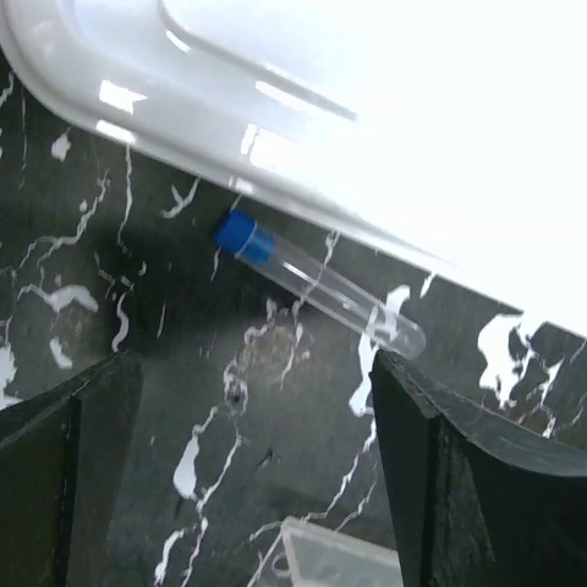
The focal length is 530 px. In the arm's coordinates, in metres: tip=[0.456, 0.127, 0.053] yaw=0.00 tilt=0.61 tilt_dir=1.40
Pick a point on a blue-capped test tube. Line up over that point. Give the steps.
Blue-capped test tube: pixel (278, 259)
Spot straight below the gripper: (243, 320)
Offset right in the picture ≈ 0.012 m
Offset up in the picture ≈ 0.021 m
Picture right, in the arm's axes = (cos(yaw), sin(yaw)) = (cos(0.00), sin(0.00)) = (1.000, 0.000)
Picture up, in the arm's axes = (-sin(yaw), cos(yaw)) = (0.000, 1.000)
Move = offset right × picture right + offset up × picture up = 0.012 × (1.000, 0.000) + 0.021 × (0.000, 1.000) = (0.012, 0.021) m
New position = tip + move = (0.456, 0.127) + (0.012, 0.021) = (0.468, 0.148) m
Distance to move = √(0.012² + 0.021²) = 0.024 m
Lined up already (within 0.02 m)? 0.024 ≥ 0.02, so no
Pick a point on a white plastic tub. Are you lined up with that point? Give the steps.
White plastic tub: pixel (502, 135)
Spot straight below the gripper: (243, 320)
Offset right in the picture ≈ 0.082 m
Offset up in the picture ≈ 0.062 m
Picture right, in the arm's axes = (cos(yaw), sin(yaw)) = (cos(0.00), sin(0.00)) = (1.000, 0.000)
Picture up, in the arm's axes = (-sin(yaw), cos(yaw)) = (0.000, 1.000)
Move = offset right × picture right + offset up × picture up = 0.082 × (1.000, 0.000) + 0.062 × (0.000, 1.000) = (0.082, 0.062) m
New position = tip + move = (0.456, 0.127) + (0.082, 0.062) = (0.538, 0.189) m
Distance to move = √(0.082² + 0.062²) = 0.103 m
Lined up (within 0.02 m)? 0.103 ≥ 0.02, so no
